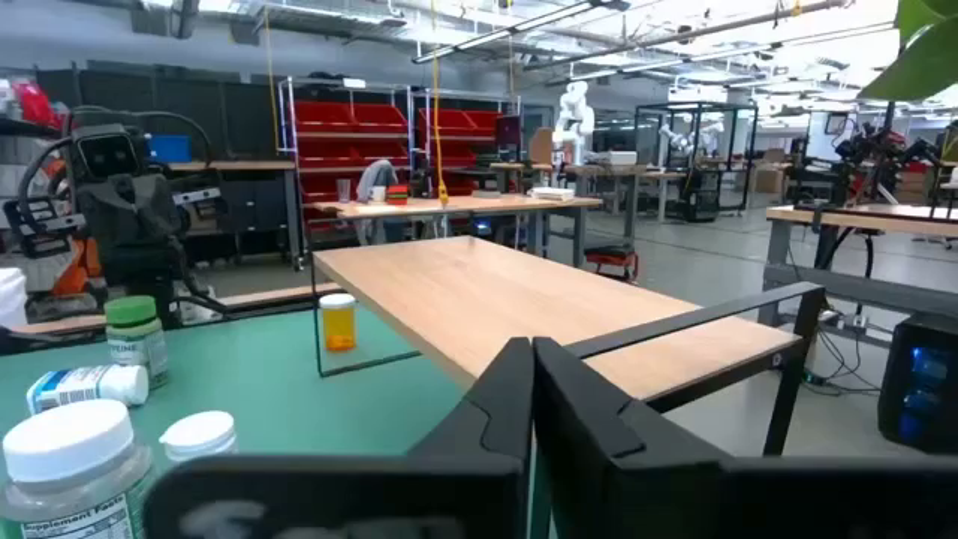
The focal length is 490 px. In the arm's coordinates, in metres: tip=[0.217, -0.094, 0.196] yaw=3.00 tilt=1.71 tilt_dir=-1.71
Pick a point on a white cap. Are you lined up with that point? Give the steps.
White cap: at (65, 440)
Going straight down, the gripper lands: below the image
Offset right in the image ≈ -0.219 m
Offset up in the image ≈ 0.109 m
Image right, in the arm's axes = (cos(yaw), sin(yaw)) = (cos(3.00), sin(3.00)) = (-0.990, 0.141)
Image up, in the arm's axes = (-sin(yaw), cos(yaw)) = (-0.141, -0.990)
Move = offset right × image right + offset up × image up = -0.219 × (-0.990, 0.141) + 0.109 × (-0.141, -0.990) = (0.201, -0.139) m
Goal = tip + move = (0.217, -0.094) + (0.201, -0.139) = (0.418, -0.233) m
Length of the move = √(0.201² + (-0.139)²) = 0.244 m
Lined up (within 0.02 m)? 0.244 ≥ 0.02, so no
